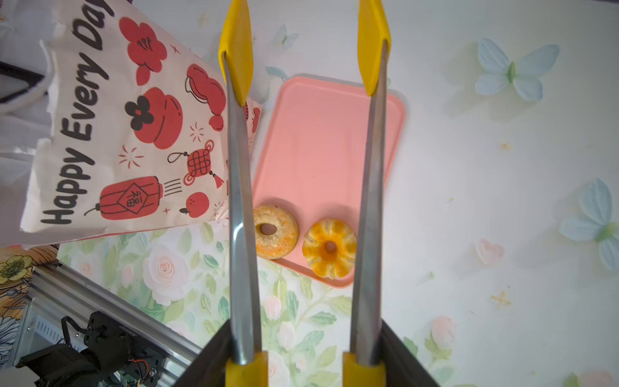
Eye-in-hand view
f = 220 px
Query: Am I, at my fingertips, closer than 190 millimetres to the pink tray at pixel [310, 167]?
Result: No
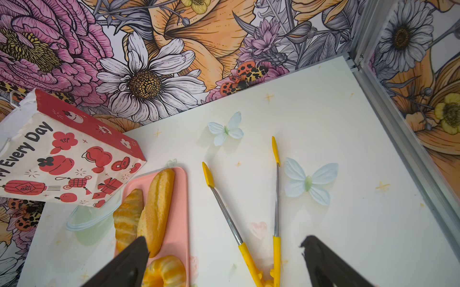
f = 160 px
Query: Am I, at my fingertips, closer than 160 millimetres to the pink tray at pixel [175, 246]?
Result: No
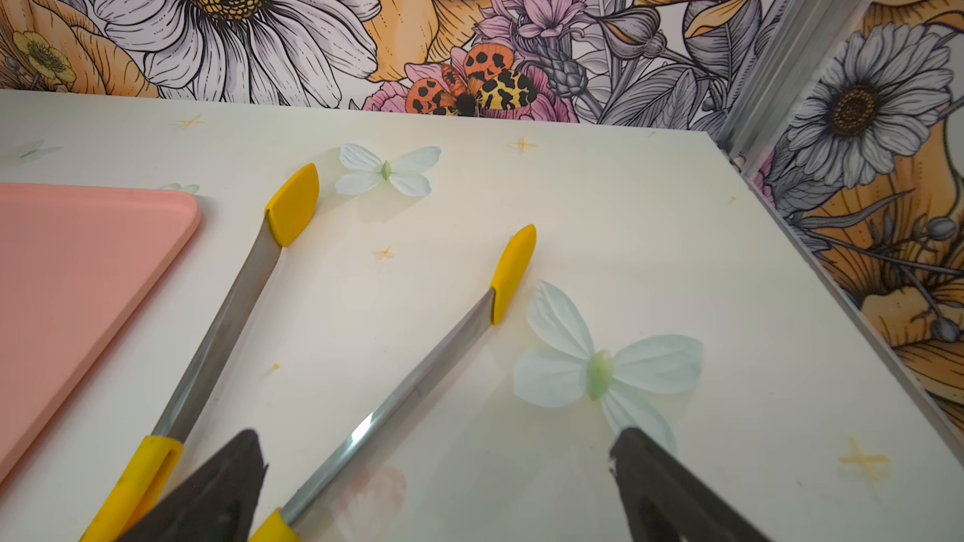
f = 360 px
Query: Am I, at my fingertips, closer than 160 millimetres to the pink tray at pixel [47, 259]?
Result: No
